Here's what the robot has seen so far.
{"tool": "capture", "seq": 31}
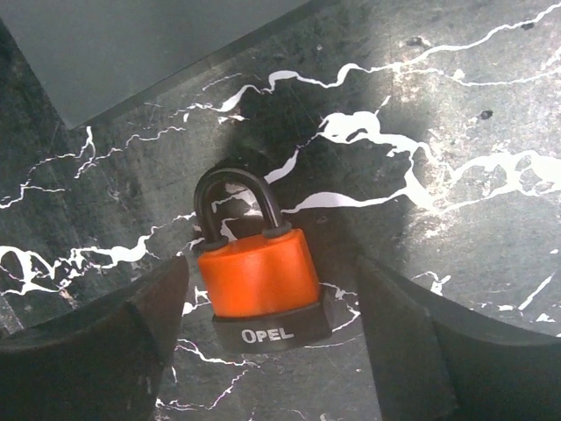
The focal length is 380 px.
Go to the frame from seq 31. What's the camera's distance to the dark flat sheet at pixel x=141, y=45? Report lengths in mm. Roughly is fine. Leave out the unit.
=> 110
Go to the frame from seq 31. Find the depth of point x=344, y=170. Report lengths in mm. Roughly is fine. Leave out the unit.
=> 140
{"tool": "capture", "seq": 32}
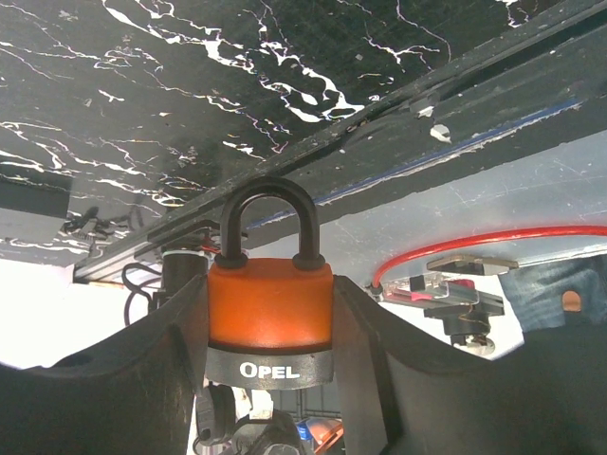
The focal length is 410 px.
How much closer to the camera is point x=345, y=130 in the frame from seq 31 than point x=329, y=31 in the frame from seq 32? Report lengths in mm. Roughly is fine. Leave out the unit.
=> 82
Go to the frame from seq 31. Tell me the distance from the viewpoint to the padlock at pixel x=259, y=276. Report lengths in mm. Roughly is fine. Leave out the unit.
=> 138
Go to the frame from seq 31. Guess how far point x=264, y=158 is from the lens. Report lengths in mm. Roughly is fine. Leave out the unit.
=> 143
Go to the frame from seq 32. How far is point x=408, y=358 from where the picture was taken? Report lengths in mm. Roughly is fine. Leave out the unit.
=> 72
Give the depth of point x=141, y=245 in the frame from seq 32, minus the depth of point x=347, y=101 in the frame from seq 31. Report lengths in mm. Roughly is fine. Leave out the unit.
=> 429
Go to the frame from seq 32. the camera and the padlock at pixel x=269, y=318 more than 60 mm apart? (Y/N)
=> Y
